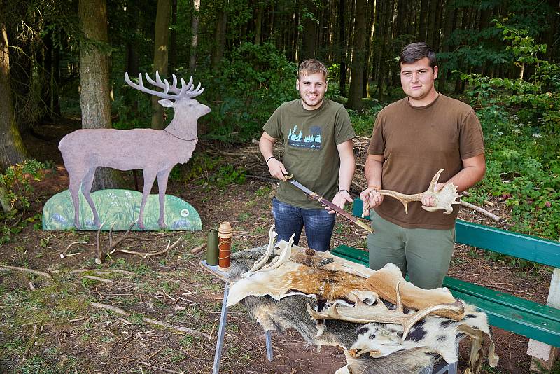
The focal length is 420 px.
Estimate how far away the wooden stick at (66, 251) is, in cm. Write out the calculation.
Edge pixels: (60, 257), (88, 243)
Physical size ≈ 36.5 cm
Apparent size = √((88 − 60)² + (257 − 243)²) = 31 px
Distance = focal length × physical size ÷ apparent size = 420 × 36.5 ÷ 31 = 494.5 cm
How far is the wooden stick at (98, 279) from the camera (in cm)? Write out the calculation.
Edge pixels: (84, 275), (112, 282)
Physical size ≈ 30.5 cm
Apparent size = √((112 − 84)² + (282 − 275)²) = 29 px
Distance = focal length × physical size ÷ apparent size = 420 × 30.5 ÷ 29 = 441.7 cm
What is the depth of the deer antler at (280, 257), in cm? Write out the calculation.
Edge pixels: (257, 271), (294, 234)
Physical size ≈ 32.8 cm
Apparent size = √((294 − 257)² + (271 − 234)²) = 52 px
Distance = focal length × physical size ÷ apparent size = 420 × 32.8 ÷ 52 = 264.9 cm
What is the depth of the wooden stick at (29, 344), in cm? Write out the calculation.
Edge pixels: (37, 323), (24, 360)
Physical size ≈ 31.1 cm
Apparent size = √((37 − 24)² + (360 − 323)²) = 39 px
Distance = focal length × physical size ÷ apparent size = 420 × 31.1 ÷ 39 = 334.9 cm
